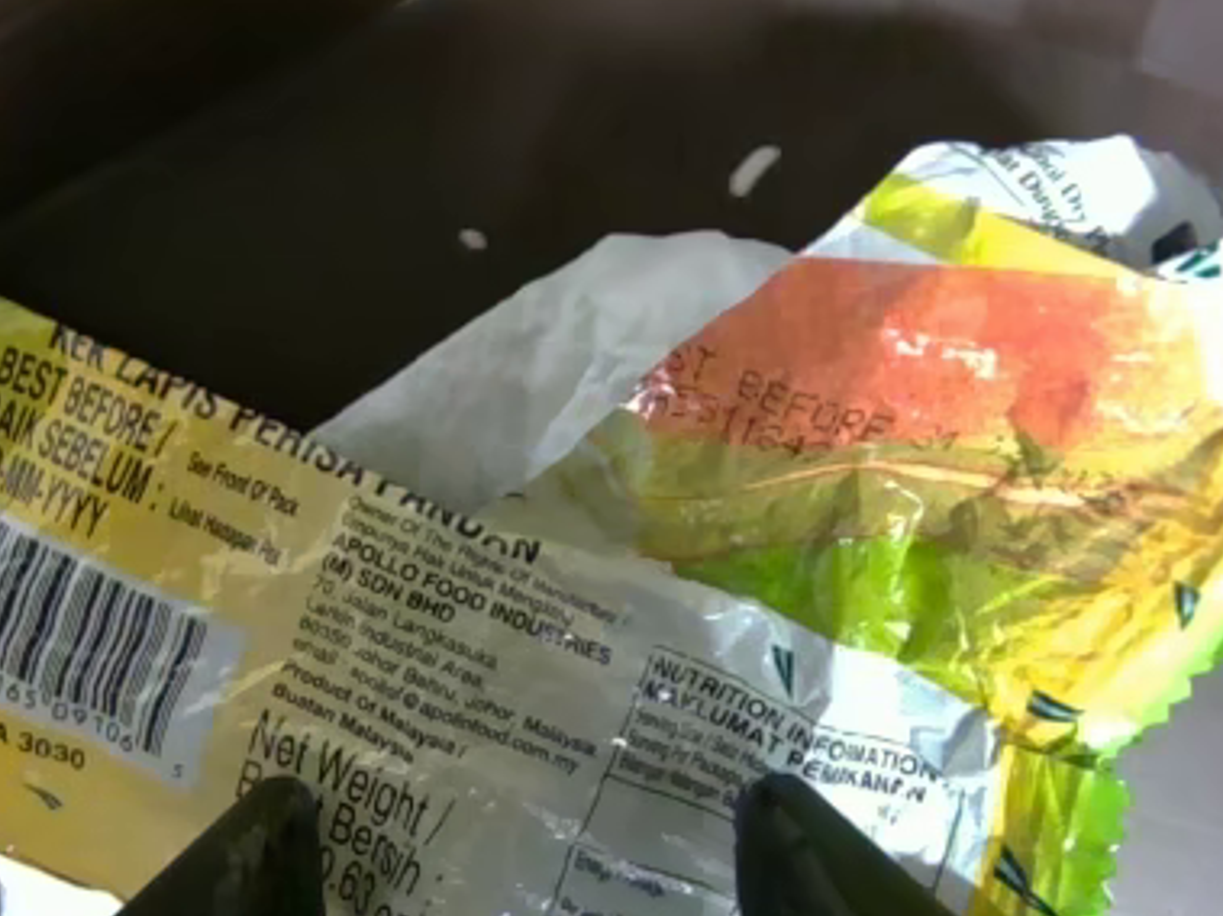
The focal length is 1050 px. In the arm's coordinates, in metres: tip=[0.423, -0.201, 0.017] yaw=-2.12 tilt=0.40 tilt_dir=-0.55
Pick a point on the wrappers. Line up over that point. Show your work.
Wrappers: at (556, 620)
Going straight down, the gripper lands at: (521, 829)
Gap right in the picture ≈ 0.002 m
Gap up in the picture ≈ 0.021 m
Picture right, in the arm's axes = (cos(yaw), sin(yaw)) = (cos(-2.12), sin(-2.12)) = (-0.522, -0.853)
Picture up, in the arm's axes = (-sin(yaw), cos(yaw)) = (0.853, -0.522)
Move = gap right × picture right + gap up × picture up = 0.002 × (-0.522, -0.853) + 0.021 × (0.853, -0.522) = (0.017, -0.013) m
Target = tip + move = (0.423, -0.201) + (0.017, -0.013) = (0.440, -0.214) m
Length of the move = √(0.017² + (-0.013)²) = 0.021 m
Lined up before moving (within 0.02 m)? 0.021 ≥ 0.02, so no
